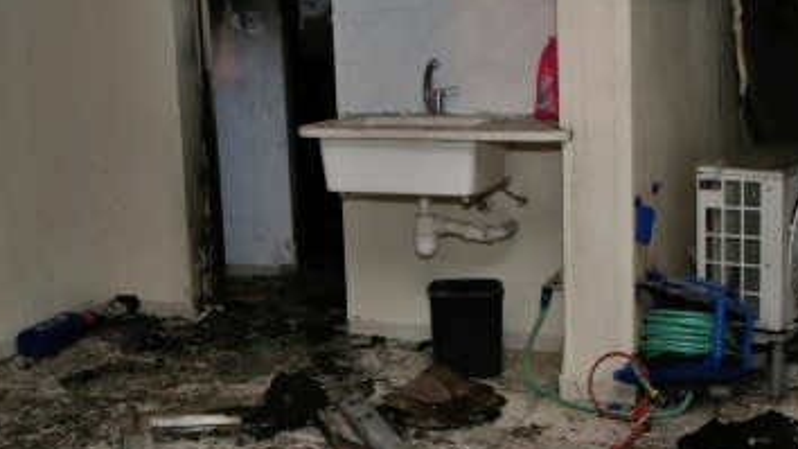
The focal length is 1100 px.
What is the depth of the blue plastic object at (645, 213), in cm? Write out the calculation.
Endpoints: (652, 182), (646, 245)
Actual size: about 23.3 cm
Apparent size = sqrt((652 - 646)^2 + (245 - 182)^2) = 63 px
Depth = focal length * actual size / apparent size = 1100 * 23.3 / 63 = 406.8 cm
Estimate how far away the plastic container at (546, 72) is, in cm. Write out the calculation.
Endpoints: (548, 35), (545, 121)
Actual size: about 34.0 cm
Apparent size = sqrt((548 - 545)^2 + (121 - 35)^2) = 86 px
Depth = focal length * actual size / apparent size = 1100 * 34.0 / 86 = 434.9 cm
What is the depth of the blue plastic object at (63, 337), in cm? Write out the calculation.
Endpoints: (17, 354), (99, 315)
Actual size: about 43.2 cm
Apparent size = sqrt((99 - 17)^2 + (354 - 315)^2) = 91 px
Depth = focal length * actual size / apparent size = 1100 * 43.2 / 91 = 522.2 cm
